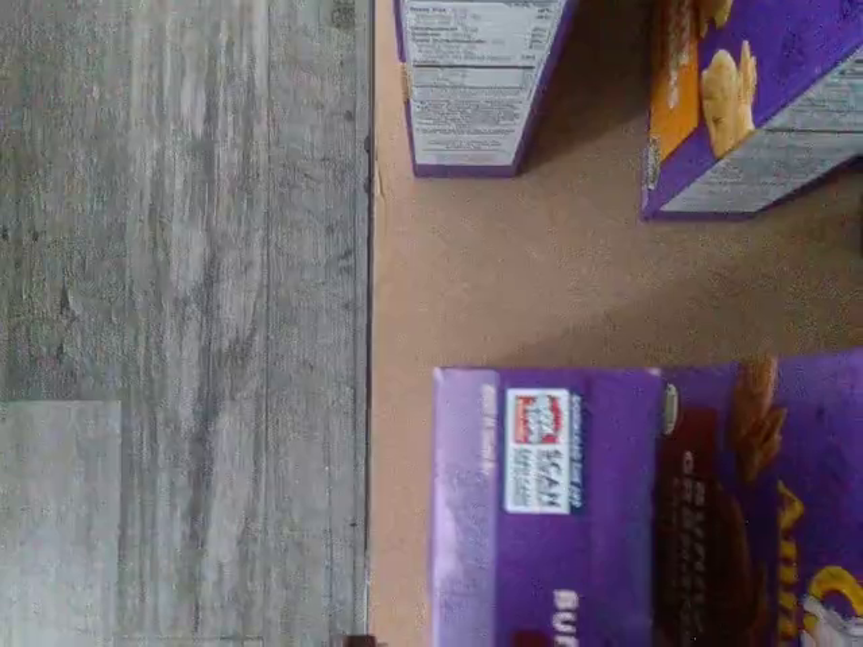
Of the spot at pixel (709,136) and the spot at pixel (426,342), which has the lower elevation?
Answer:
The spot at pixel (426,342) is lower.
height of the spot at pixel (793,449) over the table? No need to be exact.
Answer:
Its height is 0.15 m.
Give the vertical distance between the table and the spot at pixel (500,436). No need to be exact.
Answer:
Its height is 0.20 m.
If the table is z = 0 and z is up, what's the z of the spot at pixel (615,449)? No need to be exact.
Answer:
Its height is 0.20 m.
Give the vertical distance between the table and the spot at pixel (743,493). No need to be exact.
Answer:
Its height is 0.11 m.
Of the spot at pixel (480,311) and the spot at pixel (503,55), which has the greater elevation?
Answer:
It's the spot at pixel (503,55).
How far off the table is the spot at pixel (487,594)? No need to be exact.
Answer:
It's 0.20 m up.
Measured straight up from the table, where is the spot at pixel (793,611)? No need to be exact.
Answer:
Its height is 0.15 m.
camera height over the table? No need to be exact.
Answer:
The camera is at 0.37 m.
